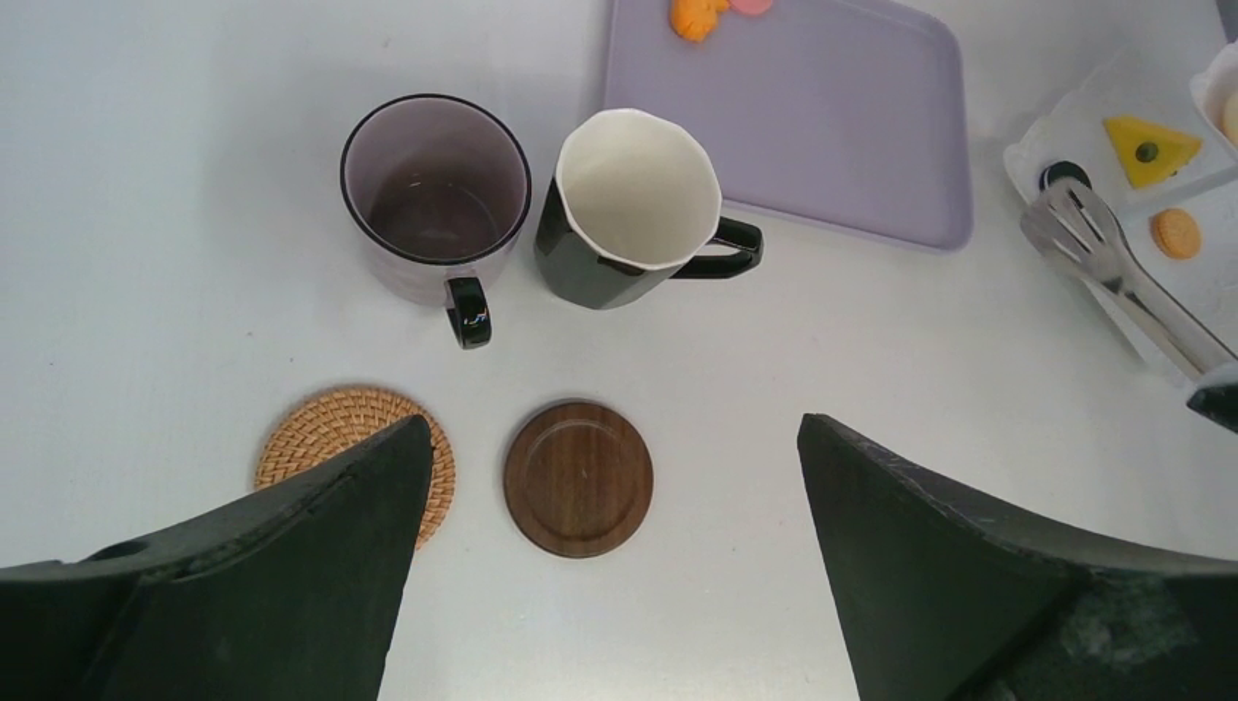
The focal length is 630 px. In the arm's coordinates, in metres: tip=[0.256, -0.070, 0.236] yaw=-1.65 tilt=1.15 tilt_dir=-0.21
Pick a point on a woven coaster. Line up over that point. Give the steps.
Woven coaster: pixel (346, 415)
Going straight down, the gripper lands at: (505, 478)
Error right in the image ≈ -0.087 m
Error up in the image ≈ 0.032 m
Image right, in the arm's axes = (cos(yaw), sin(yaw)) = (cos(-1.65), sin(-1.65)) = (-0.079, -0.997)
Image up, in the arm's axes = (-sin(yaw), cos(yaw)) = (0.997, -0.079)
Move = error right * image right + error up * image up = -0.087 * (-0.079, -0.997) + 0.032 * (0.997, -0.079) = (0.039, 0.084) m
New position = tip + move = (0.256, -0.070) + (0.039, 0.084) = (0.295, 0.014) m
Distance to move = sqrt(0.039^2 + 0.084^2) = 0.093 m
Lined up before moving (within 0.02 m)? 0.093 >= 0.02, so no
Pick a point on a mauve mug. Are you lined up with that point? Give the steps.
Mauve mug: pixel (435, 178)
Going straight down, the gripper lands at: (505, 478)
Error right in the image ≈ -0.050 m
Error up in the image ≈ 0.172 m
Image right, in the arm's axes = (cos(yaw), sin(yaw)) = (cos(-1.65), sin(-1.65)) = (-0.079, -0.997)
Image up, in the arm's axes = (-sin(yaw), cos(yaw)) = (0.997, -0.079)
Move = error right * image right + error up * image up = -0.050 * (-0.079, -0.997) + 0.172 * (0.997, -0.079) = (0.175, 0.036) m
New position = tip + move = (0.256, -0.070) + (0.175, 0.036) = (0.431, -0.034) m
Distance to move = sqrt(0.175^2 + 0.036^2) = 0.179 m
Lined up (within 0.02 m)? 0.179 >= 0.02, so no
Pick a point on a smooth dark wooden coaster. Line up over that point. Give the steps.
Smooth dark wooden coaster: pixel (578, 473)
Going straight down, the gripper lands at: (505, 478)
Error right in the image ≈ 0.043 m
Error up in the image ≈ 0.003 m
Image right, in the arm's axes = (cos(yaw), sin(yaw)) = (cos(-1.65), sin(-1.65)) = (-0.079, -0.997)
Image up, in the arm's axes = (-sin(yaw), cos(yaw)) = (0.997, -0.079)
Move = error right * image right + error up * image up = 0.043 * (-0.079, -0.997) + 0.003 * (0.997, -0.079) = (0.000, -0.043) m
New position = tip + move = (0.256, -0.070) + (0.000, -0.043) = (0.256, -0.113) m
Distance to move = sqrt(0.000^2 + (-0.043)^2) = 0.043 m
Lined up before moving (within 0.02 m)? 0.043 >= 0.02, so no
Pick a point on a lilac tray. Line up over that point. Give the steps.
Lilac tray: pixel (813, 94)
Going straight down, the gripper lands at: (505, 478)
Error right in the image ≈ 0.224 m
Error up in the image ≈ 0.297 m
Image right, in the arm's axes = (cos(yaw), sin(yaw)) = (cos(-1.65), sin(-1.65)) = (-0.079, -0.997)
Image up, in the arm's axes = (-sin(yaw), cos(yaw)) = (0.997, -0.079)
Move = error right * image right + error up * image up = 0.224 * (-0.079, -0.997) + 0.297 * (0.997, -0.079) = (0.278, -0.247) m
New position = tip + move = (0.256, -0.070) + (0.278, -0.247) = (0.534, -0.317) m
Distance to move = sqrt(0.278^2 + (-0.247)^2) = 0.372 m
Lined up before moving (within 0.02 m)? 0.372 >= 0.02, so no
